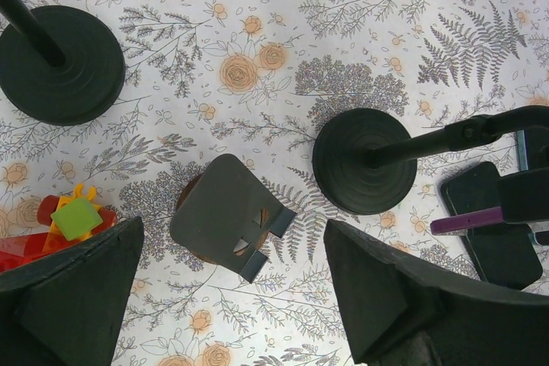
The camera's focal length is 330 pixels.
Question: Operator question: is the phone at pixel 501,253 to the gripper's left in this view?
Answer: no

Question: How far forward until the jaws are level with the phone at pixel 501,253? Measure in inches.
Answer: approx. 4 in

